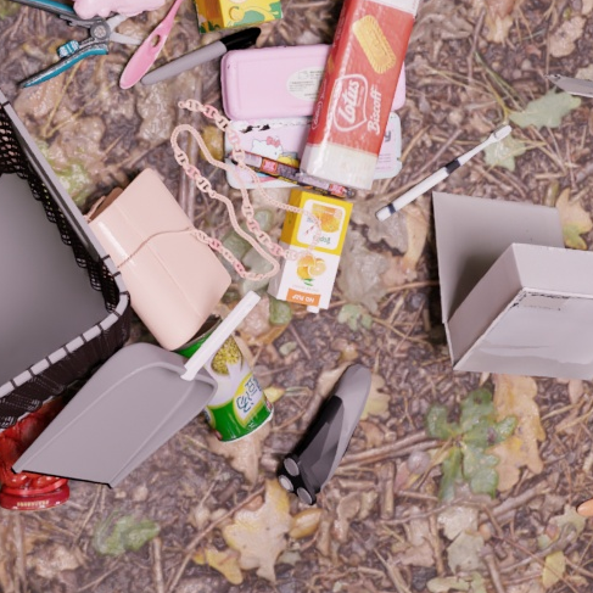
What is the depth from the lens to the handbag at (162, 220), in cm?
108.4
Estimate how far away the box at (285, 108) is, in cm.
119.1
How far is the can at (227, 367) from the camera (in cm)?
116.4
